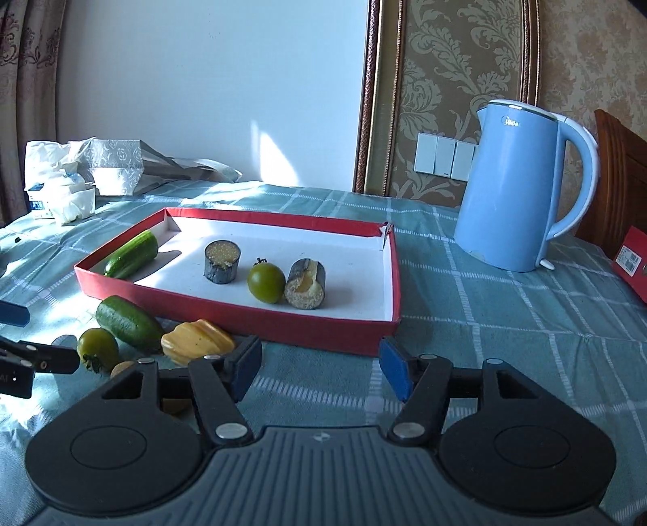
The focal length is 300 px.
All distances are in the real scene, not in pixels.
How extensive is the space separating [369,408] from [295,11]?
2.707ft

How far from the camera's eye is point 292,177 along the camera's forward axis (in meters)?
0.784

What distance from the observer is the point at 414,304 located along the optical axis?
0.286m

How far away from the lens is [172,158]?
1.940ft

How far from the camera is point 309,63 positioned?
0.615 metres

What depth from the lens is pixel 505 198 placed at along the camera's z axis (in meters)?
0.347

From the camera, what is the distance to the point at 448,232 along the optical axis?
465 millimetres

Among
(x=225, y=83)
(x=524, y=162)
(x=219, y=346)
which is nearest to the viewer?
(x=219, y=346)

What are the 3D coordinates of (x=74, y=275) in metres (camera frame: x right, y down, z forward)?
(-0.299, 0.007, 0.277)

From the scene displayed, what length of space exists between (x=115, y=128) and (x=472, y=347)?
1.157m

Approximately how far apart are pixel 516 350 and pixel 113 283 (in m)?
0.369

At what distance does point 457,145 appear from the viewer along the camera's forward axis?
581 mm

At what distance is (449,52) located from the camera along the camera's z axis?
0.491 metres

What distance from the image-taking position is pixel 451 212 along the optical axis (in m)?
0.547

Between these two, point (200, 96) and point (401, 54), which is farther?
point (200, 96)

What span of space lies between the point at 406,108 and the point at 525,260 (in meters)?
0.412

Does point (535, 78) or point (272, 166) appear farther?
point (272, 166)

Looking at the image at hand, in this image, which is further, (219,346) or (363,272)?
(363,272)

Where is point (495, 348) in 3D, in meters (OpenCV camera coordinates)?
(0.156, 0.070, 0.231)

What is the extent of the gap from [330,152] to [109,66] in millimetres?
874

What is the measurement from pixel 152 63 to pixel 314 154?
61.9 cm

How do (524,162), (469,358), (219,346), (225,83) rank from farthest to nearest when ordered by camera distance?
(225,83) → (524,162) → (469,358) → (219,346)

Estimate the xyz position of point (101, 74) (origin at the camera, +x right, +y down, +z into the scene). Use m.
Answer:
(-0.785, -0.697, 0.697)
